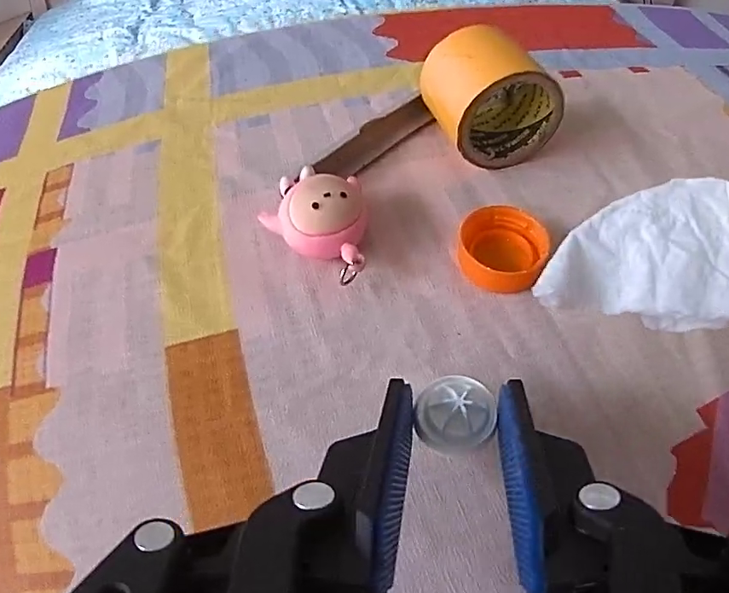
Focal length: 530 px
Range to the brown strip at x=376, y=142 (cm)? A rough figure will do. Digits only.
21
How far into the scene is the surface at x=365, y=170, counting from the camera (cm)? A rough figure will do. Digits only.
21
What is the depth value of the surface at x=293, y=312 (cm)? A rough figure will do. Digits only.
17
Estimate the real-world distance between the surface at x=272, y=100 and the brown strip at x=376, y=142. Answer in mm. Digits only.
68
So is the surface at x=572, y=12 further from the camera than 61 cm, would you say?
No.
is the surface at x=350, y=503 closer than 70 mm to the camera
No.
